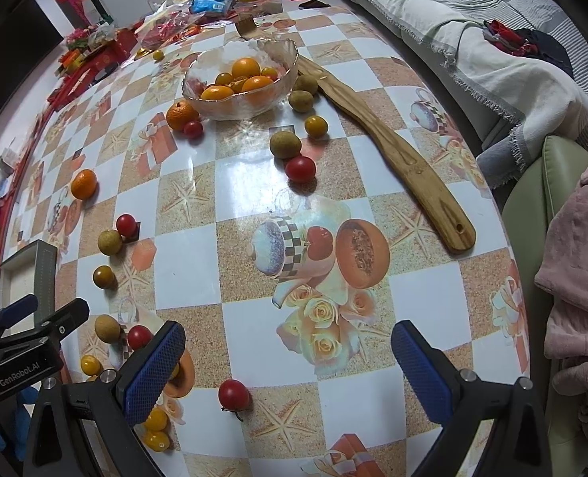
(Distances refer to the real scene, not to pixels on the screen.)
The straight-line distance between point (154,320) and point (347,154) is 8.7 inches.
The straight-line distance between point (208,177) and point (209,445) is 9.2 inches.
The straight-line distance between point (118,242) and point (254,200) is 5.4 inches.
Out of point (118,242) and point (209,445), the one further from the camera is point (118,242).
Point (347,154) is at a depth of 8.1 inches.
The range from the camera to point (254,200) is 7.8 inches.
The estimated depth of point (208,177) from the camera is 8.3 inches.
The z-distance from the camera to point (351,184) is 7.7 inches.
